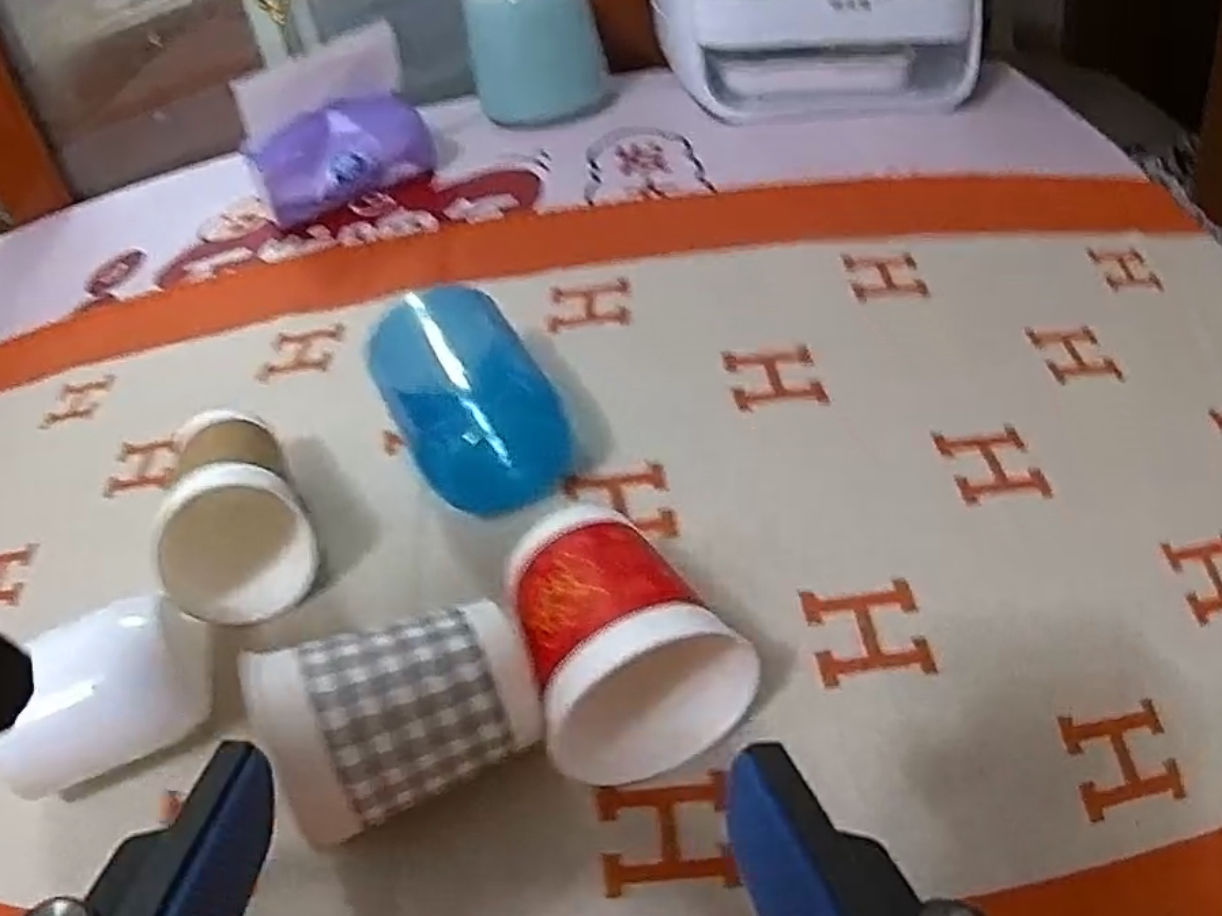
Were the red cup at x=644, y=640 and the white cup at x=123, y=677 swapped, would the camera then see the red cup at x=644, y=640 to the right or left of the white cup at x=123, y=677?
left
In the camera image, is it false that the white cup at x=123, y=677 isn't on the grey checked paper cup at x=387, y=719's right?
no
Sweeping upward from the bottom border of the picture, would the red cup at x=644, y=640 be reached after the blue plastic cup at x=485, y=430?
no
